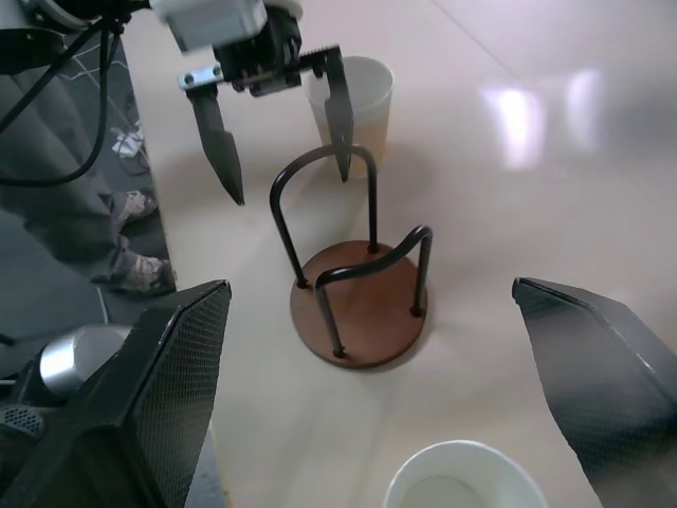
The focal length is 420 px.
Operator: Point to the smooth reddish-brown disc, then give the depth in inches. It may not be in the frame, in which case answer "absent".
Robot: (365, 307), 12.5 inches
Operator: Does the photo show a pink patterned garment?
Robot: No.
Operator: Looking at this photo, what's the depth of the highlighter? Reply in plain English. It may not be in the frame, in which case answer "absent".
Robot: absent
Operator: I want the one farther from the camera, point (423, 294) or point (538, 92). Reply in plain English.
Robot: Point (538, 92).
